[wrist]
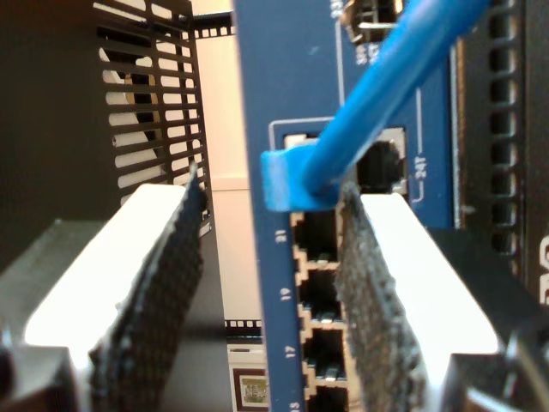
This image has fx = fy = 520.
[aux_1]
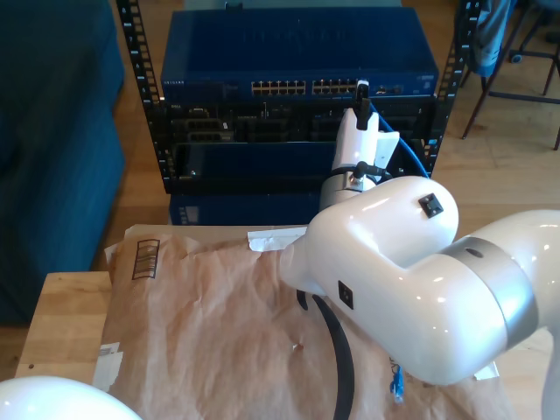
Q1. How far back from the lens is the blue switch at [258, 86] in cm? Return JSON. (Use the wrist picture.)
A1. {"answer_cm": 11.4}

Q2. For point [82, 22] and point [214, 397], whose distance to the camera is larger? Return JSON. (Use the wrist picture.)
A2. {"answer": "point [214, 397]"}

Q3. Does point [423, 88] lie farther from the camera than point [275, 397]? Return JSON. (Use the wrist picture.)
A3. {"answer": false}

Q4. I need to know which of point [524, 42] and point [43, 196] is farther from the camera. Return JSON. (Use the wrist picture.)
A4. {"answer": "point [43, 196]"}

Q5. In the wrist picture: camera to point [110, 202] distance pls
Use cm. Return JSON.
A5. {"answer_cm": 34.7}

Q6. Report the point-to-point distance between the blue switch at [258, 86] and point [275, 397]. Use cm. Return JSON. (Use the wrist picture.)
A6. {"answer_cm": 7.9}

